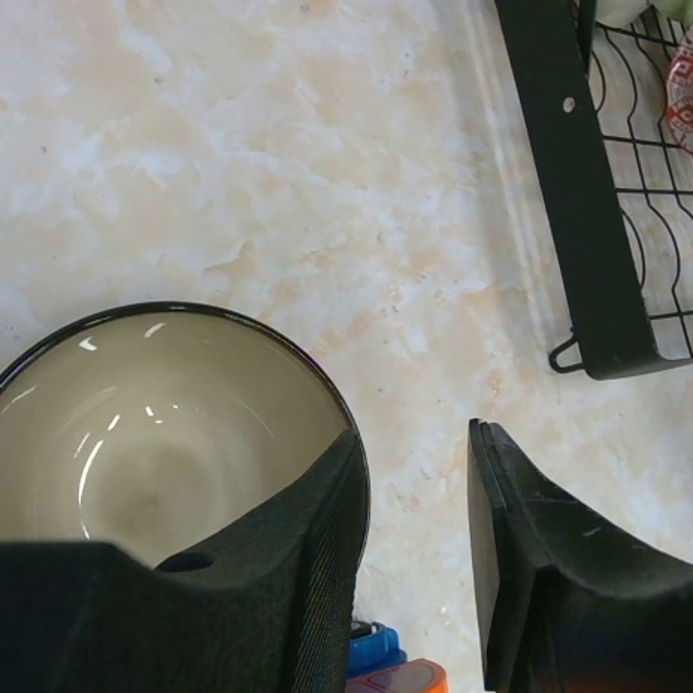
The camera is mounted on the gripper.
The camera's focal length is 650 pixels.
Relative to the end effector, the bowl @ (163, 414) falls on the left.
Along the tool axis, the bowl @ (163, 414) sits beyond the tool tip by 70 millimeters.
